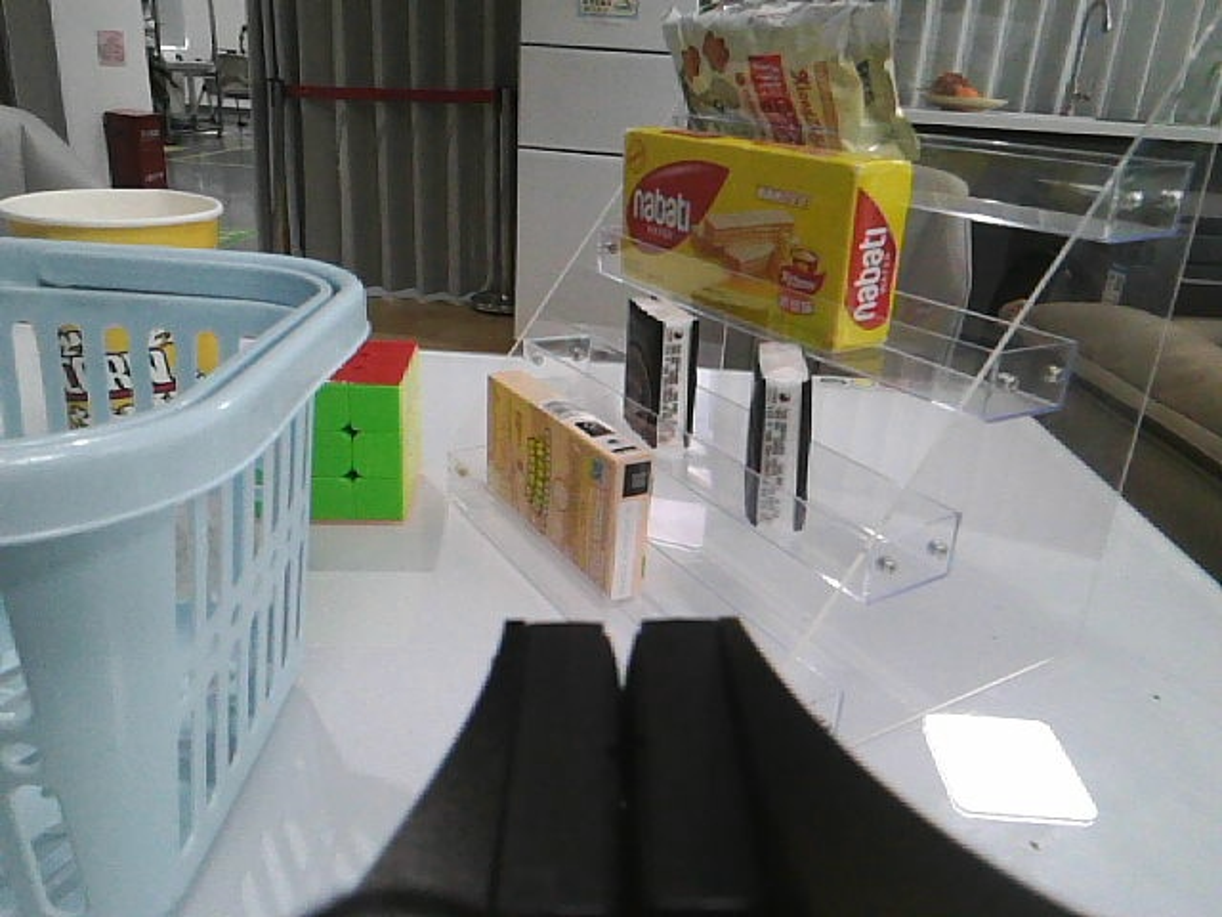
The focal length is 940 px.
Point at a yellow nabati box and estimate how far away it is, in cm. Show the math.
Position in the image: (778, 237)
Opposite edges: (747, 322), (771, 144)
Span in pixels = sqrt((771 - 747)^2 + (322 - 144)^2) = 180 px
Real span ≈ 9.2 cm
Depth = focal length * real span / span in pixels = 940 * 9.2 / 180 = 48.0 cm
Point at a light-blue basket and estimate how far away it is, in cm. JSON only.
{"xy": [155, 524], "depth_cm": 23.6}
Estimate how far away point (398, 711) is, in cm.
42.0
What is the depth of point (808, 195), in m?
0.456
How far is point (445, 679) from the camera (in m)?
0.444
